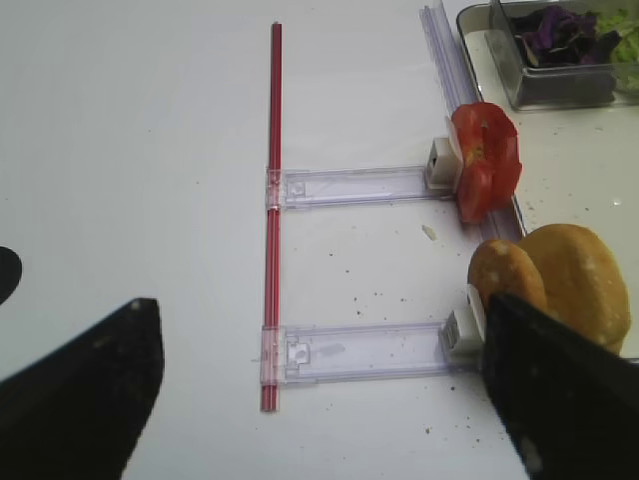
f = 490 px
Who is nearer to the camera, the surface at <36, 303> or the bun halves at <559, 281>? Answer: bun halves at <559, 281>
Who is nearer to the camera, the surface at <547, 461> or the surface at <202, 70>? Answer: surface at <547, 461>
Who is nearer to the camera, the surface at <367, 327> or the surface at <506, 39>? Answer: surface at <367, 327>
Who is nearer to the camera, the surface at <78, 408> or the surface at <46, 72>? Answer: surface at <78, 408>
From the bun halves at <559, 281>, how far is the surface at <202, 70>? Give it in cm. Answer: 38.7
